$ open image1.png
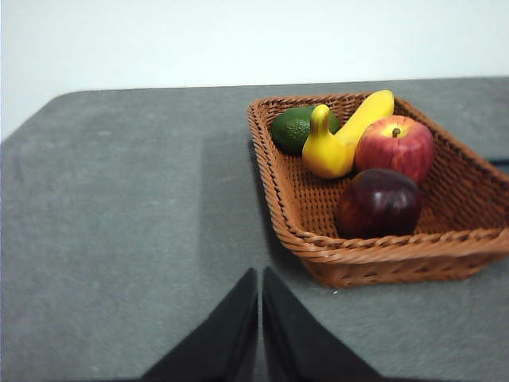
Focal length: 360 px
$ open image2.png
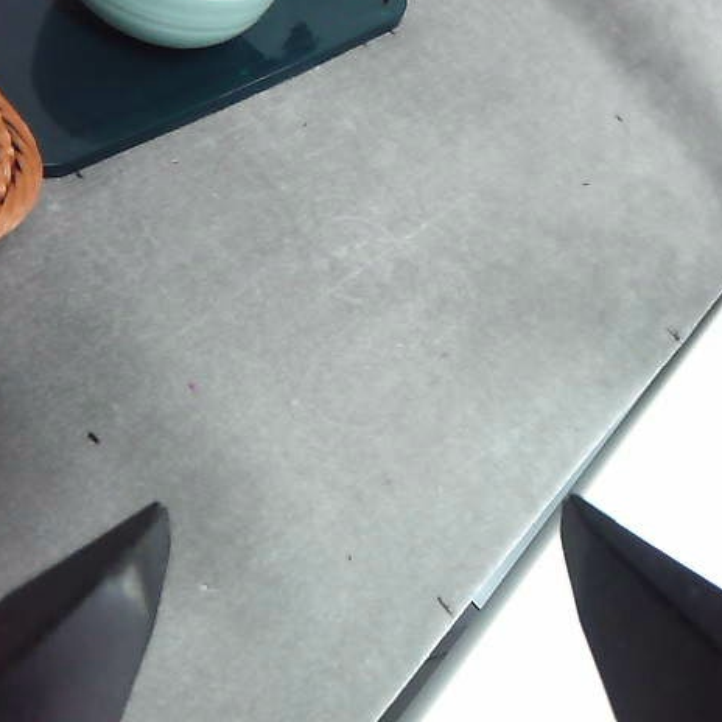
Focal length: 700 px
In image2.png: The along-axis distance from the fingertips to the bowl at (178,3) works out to 23.5cm.
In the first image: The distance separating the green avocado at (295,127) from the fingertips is 30.8cm.
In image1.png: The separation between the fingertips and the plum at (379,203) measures 17.0cm.
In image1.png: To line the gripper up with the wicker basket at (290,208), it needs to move 2.2cm to the right.
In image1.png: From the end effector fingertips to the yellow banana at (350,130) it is 28.4cm.
